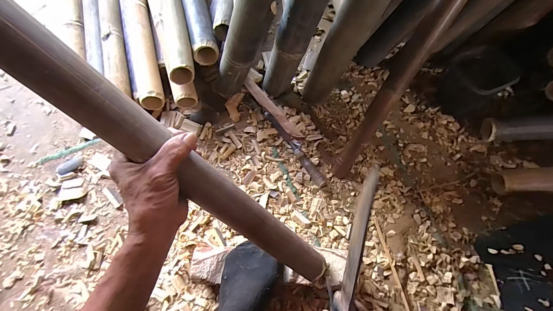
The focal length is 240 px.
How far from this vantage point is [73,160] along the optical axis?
626mm

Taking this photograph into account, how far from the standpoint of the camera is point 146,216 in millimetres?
262

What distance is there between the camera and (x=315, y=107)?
664 millimetres

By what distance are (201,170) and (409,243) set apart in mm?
481

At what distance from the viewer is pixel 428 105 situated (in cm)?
65.6

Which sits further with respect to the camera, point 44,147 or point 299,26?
point 44,147

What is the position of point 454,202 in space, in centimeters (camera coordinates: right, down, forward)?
(41.3, 11.0, 56.5)

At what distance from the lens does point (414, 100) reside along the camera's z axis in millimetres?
665

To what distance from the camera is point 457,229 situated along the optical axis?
21.55 inches

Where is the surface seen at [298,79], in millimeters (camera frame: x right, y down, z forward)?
(64, -218, 697)

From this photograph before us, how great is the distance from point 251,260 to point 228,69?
0.418 m

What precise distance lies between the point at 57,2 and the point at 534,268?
4.995ft

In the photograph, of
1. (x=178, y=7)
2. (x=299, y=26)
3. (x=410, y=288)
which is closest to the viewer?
(x=299, y=26)

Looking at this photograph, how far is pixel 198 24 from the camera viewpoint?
61.0cm

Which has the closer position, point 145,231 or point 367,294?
point 145,231

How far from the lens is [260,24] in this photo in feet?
1.392

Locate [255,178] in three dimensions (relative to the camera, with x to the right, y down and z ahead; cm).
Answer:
(-5.0, 5.7, 59.6)

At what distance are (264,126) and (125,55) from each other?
428 millimetres

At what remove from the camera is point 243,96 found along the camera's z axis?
67.6 centimetres

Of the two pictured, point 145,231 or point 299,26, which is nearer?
point 145,231

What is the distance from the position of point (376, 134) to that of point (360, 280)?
348 mm

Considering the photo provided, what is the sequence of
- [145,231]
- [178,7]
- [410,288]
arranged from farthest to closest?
[178,7] → [410,288] → [145,231]

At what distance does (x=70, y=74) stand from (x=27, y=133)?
0.643m
